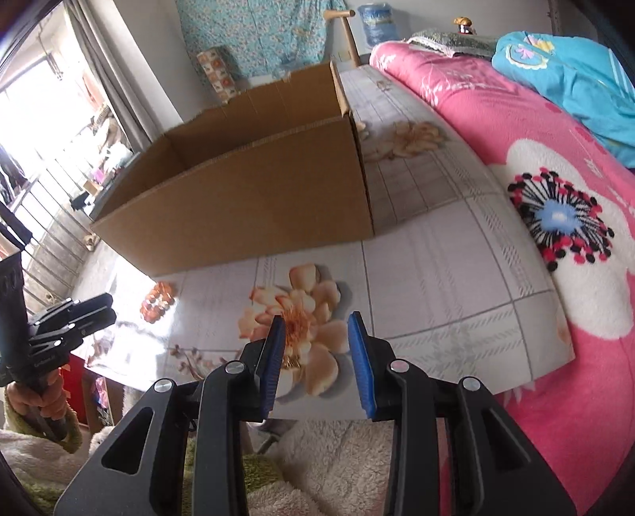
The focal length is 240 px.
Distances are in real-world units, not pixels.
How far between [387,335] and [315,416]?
74 mm

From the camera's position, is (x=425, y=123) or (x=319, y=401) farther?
(x=425, y=123)

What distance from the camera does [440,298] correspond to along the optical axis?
0.496ft

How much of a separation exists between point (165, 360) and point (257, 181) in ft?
0.64

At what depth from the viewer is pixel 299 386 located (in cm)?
15.6

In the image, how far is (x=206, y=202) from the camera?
16.7 cm

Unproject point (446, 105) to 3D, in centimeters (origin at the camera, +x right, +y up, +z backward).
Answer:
(20.7, 24.7, -28.4)

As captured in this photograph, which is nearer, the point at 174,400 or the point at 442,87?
the point at 174,400

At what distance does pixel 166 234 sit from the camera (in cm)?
20.0

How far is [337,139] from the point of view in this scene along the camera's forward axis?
0.417ft

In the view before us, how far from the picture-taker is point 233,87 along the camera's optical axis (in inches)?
61.58

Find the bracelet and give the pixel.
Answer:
(159, 302)

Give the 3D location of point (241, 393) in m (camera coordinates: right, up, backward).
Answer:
(-0.024, -0.042, -0.068)

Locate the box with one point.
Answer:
(246, 206)

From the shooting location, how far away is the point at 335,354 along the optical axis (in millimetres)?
162

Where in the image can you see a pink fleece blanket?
[516, 151]

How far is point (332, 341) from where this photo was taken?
168 millimetres

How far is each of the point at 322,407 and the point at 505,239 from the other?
0.593 ft

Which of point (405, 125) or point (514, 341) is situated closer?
point (514, 341)

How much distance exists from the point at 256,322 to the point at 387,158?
0.730 ft
